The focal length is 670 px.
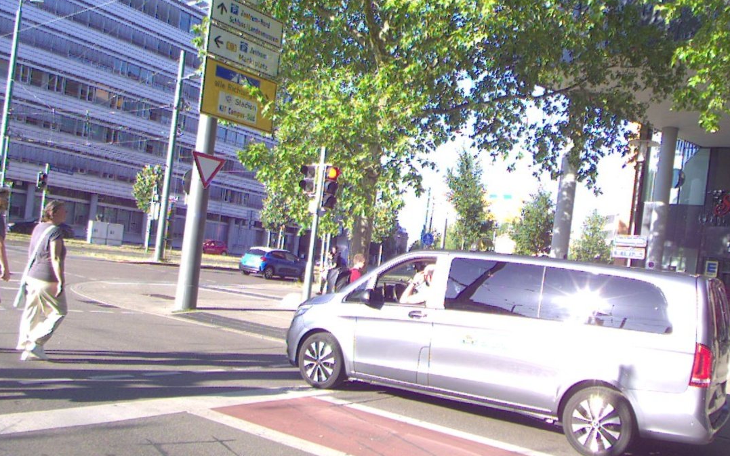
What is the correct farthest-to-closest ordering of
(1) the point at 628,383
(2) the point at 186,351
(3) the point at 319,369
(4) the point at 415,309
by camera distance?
(2) the point at 186,351
(3) the point at 319,369
(4) the point at 415,309
(1) the point at 628,383

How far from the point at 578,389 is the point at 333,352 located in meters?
2.93

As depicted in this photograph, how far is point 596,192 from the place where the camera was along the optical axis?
1969 centimetres

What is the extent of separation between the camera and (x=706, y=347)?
5817 mm

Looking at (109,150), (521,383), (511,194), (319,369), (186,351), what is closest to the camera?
(521,383)

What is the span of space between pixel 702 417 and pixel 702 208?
117 feet

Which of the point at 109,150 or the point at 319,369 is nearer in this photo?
the point at 319,369

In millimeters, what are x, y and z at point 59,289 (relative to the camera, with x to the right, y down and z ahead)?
(-3412, 675, 7685)

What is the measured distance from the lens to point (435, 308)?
23.9 feet

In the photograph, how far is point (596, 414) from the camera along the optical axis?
6210 millimetres

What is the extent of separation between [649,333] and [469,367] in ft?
6.16

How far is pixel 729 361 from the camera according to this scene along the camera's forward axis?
6386 millimetres

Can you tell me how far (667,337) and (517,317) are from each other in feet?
4.89

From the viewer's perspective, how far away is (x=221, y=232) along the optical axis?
80.6 m

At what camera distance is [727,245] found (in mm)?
33264

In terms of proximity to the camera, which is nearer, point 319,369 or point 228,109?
point 319,369

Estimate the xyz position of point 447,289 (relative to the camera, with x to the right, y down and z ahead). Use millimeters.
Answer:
(913, 659, 7364)

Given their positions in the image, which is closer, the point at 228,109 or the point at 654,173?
the point at 228,109

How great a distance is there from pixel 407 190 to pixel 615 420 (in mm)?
11338

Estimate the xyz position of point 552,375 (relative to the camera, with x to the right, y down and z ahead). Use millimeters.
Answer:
(1882, 1423, 6527)

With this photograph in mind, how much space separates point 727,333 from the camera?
6.31 m

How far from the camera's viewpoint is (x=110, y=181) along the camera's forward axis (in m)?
67.2

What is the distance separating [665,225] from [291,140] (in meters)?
24.8
